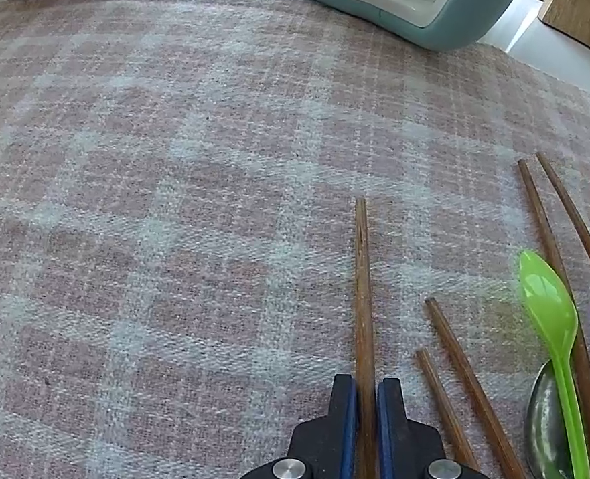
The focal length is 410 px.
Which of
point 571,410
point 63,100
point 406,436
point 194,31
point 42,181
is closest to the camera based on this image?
point 406,436

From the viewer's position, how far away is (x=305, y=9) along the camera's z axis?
0.764 ft

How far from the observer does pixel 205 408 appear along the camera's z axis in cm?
11.8

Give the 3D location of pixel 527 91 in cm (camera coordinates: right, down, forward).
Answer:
(14.7, -10.2, 22.9)

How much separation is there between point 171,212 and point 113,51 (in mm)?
117

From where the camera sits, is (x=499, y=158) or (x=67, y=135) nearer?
(x=67, y=135)

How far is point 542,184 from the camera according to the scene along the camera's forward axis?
18.6 centimetres

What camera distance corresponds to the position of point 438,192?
17.1 cm

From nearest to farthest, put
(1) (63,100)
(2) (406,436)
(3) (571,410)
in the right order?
(2) (406,436), (3) (571,410), (1) (63,100)

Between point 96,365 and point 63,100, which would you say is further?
point 63,100

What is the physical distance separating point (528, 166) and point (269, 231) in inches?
5.50

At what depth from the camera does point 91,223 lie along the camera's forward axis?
14.4 centimetres

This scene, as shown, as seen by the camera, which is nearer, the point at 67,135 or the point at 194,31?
the point at 67,135

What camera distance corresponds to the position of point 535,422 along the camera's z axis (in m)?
0.119

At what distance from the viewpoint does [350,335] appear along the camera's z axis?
0.443ft

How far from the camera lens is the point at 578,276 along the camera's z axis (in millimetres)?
160

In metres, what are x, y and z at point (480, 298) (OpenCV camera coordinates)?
(0.072, 0.022, 0.148)

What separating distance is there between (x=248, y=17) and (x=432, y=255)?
6.93 inches

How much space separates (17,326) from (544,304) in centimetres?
19.0

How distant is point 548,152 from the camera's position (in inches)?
7.81

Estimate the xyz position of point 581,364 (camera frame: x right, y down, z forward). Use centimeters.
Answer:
(11.6, 4.9, 13.4)
